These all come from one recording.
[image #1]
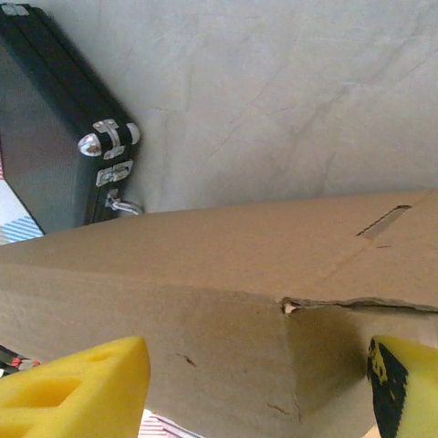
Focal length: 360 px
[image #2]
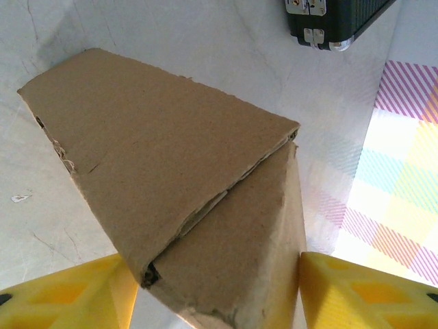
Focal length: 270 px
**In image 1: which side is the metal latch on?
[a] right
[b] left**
b

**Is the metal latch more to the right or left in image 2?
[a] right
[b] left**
a

